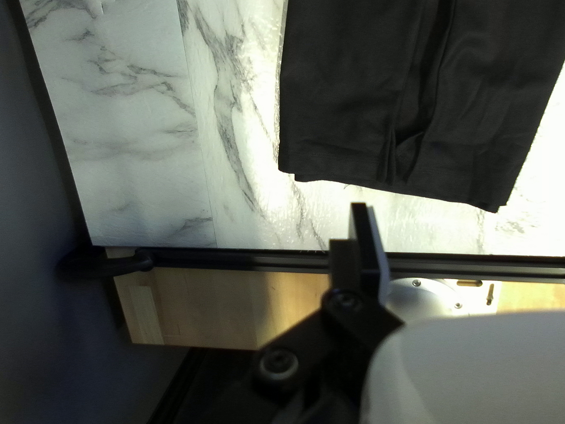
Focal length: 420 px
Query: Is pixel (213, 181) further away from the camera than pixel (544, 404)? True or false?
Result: true
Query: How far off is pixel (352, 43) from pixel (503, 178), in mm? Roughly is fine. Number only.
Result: 189
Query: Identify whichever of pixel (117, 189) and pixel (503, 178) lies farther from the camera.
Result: pixel (117, 189)
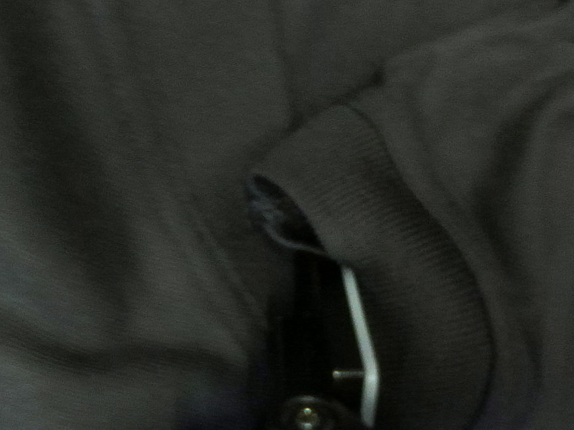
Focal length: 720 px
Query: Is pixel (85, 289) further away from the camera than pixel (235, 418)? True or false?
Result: false
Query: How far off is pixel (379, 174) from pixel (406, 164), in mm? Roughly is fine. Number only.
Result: 7
